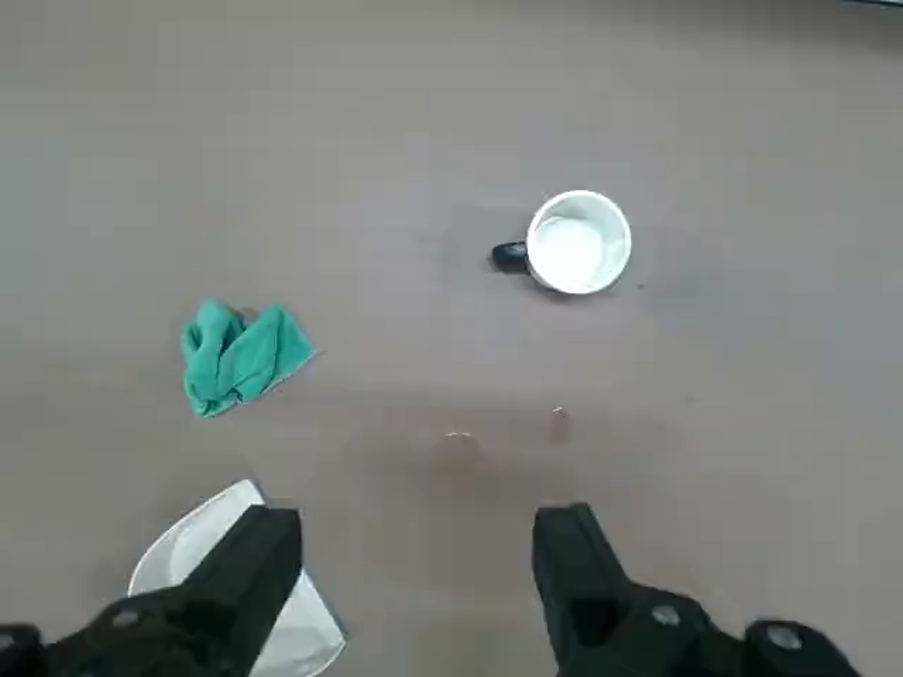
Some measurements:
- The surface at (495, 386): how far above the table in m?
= 0.000
